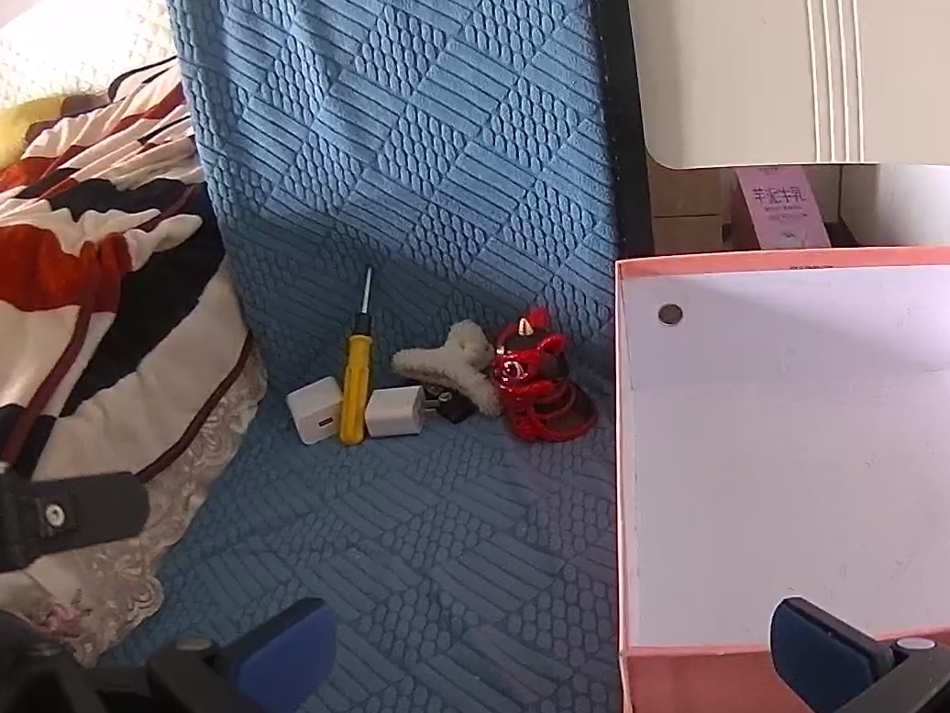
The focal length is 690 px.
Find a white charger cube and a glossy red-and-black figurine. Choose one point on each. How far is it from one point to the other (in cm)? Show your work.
White charger cube: pixel (315, 402), depth ≈ 51.5 cm
Glossy red-and-black figurine: pixel (545, 406), depth ≈ 46.9 cm
Offset across the image ≈ 17.9 cm
Depth offset = 51.5 - 46.9 = 4.6 cm
Straight-line distance = sqrt(offset across the image^2 + depth offset^2) = sqrt(17.9^2 + 4.6^2) = 18.5 cm
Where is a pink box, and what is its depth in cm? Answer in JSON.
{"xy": [876, 435], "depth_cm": 43.6}
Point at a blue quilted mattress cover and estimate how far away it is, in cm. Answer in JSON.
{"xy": [387, 46], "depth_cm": 39.7}
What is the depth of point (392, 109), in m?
0.424
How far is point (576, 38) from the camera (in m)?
0.378
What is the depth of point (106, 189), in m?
0.527
